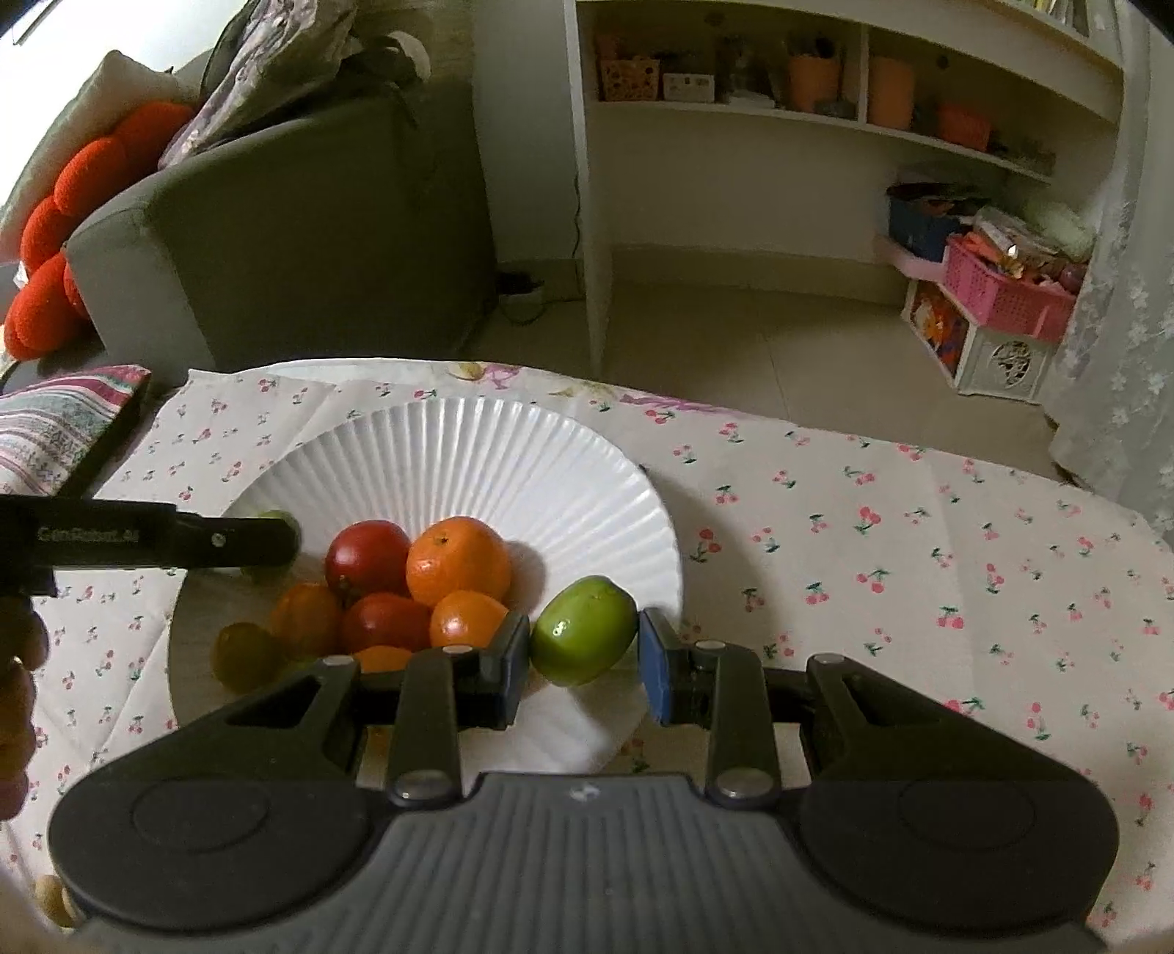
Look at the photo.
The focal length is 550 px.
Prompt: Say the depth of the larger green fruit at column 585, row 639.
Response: About 13.3 centimeters from the camera.

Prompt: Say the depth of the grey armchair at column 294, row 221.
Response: About 44.8 centimeters from the camera.

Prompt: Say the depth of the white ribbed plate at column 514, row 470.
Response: About 24.7 centimeters from the camera.

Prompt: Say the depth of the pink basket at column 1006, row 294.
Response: About 67.3 centimeters from the camera.

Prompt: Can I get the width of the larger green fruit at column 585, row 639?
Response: It measures about 3.1 centimeters.

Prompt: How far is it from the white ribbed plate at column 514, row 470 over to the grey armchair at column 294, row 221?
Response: Straight line: 42.8 centimeters.

